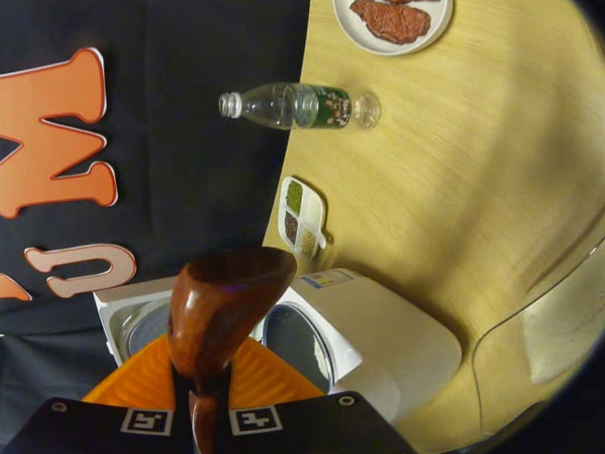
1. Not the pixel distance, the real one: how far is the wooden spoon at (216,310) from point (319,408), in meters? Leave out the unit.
0.049
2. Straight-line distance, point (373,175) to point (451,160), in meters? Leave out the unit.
0.149
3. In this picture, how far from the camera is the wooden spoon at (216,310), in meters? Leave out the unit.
0.080
